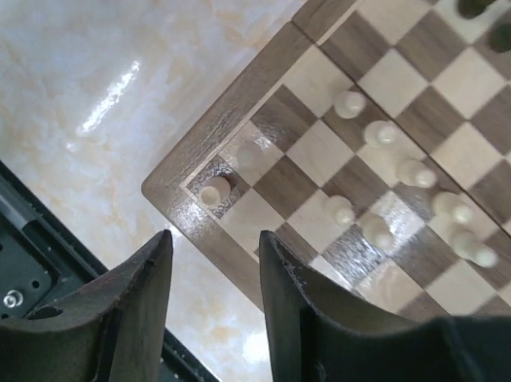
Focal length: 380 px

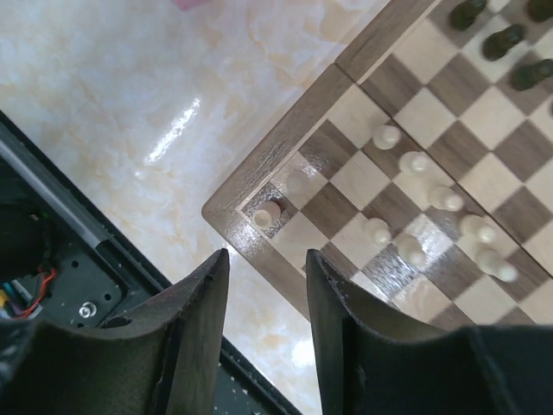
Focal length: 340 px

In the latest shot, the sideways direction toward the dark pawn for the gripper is right.
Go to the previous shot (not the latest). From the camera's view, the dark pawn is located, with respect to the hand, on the right.
